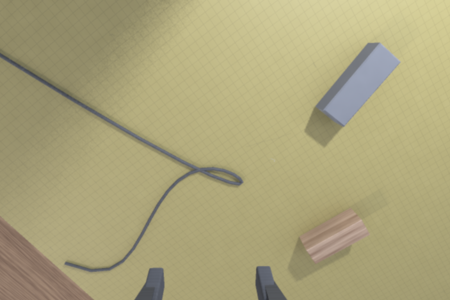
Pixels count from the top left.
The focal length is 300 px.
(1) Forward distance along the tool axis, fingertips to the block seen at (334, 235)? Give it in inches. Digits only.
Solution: 8.0
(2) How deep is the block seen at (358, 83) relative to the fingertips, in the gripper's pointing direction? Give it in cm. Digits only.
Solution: 20.9
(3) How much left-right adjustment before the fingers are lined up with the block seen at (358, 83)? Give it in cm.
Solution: right 15.0
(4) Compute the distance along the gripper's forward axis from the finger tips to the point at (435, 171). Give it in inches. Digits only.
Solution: 9.3
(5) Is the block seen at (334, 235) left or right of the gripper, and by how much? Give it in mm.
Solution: right 147
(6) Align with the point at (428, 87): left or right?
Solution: right
